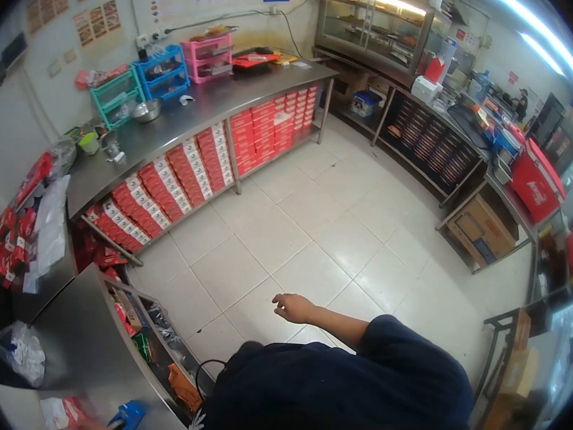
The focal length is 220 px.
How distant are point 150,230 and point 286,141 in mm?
1206

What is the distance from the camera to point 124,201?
0.940 meters

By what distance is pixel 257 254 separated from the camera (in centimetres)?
147.2

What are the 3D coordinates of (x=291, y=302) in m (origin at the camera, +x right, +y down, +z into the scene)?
(0.013, 0.206, 0.494)

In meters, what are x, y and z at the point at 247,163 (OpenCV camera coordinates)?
(-0.280, -0.372, 1.552)

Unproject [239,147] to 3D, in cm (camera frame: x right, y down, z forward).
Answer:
(-30.8, -44.3, 139.0)

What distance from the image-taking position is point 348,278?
146.0 cm

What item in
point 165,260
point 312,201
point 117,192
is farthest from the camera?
point 312,201

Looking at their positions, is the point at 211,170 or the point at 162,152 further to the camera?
the point at 211,170

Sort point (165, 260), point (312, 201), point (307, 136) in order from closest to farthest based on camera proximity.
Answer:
point (165, 260) → point (312, 201) → point (307, 136)

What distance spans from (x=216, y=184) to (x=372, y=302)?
54.35 inches

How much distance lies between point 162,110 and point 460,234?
233.5 cm

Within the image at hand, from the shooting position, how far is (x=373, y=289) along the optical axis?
1433 millimetres

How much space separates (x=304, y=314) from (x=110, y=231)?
1152mm

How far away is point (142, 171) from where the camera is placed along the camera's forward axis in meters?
0.921

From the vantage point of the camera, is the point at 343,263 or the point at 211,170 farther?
the point at 343,263

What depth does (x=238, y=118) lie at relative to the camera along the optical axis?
3.938 ft

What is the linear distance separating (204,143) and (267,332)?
4.246 ft

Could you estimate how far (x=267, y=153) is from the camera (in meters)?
1.624

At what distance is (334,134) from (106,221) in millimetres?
2147

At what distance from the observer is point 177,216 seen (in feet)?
4.466

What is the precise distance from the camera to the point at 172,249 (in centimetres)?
140.1

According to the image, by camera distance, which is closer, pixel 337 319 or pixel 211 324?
pixel 337 319
